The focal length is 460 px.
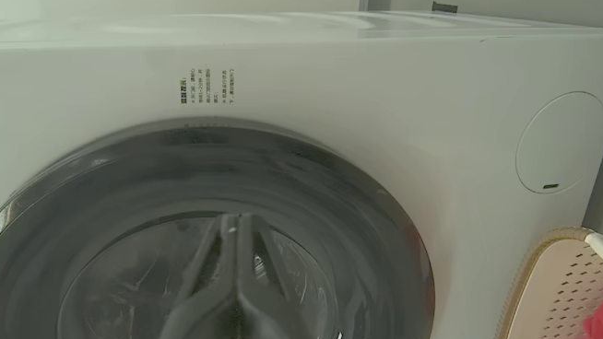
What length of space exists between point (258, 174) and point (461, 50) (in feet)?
0.735

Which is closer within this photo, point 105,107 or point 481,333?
point 105,107

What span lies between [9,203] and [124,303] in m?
0.175

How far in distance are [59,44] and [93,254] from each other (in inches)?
7.72

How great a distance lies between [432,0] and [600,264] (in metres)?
0.625

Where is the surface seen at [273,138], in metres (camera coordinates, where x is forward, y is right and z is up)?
(0.395, -0.025, 0.026)

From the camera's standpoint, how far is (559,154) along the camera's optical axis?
20.42 inches

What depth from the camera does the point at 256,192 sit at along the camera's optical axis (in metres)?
0.426

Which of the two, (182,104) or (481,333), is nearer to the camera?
(182,104)

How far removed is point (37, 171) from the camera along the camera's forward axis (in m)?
0.388

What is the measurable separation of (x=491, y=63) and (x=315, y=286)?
0.285 meters

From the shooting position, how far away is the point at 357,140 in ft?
1.489

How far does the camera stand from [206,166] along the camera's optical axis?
406 mm

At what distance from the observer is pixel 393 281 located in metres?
0.483

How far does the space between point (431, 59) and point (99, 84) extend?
0.987 feet

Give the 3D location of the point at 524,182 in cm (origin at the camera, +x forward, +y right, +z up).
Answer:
(52.0, 24.1, -1.6)

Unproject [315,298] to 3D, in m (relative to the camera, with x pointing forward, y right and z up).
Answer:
(0.490, 0.015, -0.142)

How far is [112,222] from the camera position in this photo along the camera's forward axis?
0.413 metres

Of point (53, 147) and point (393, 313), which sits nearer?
point (53, 147)

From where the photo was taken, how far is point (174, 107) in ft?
1.309

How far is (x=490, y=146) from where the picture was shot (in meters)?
0.495
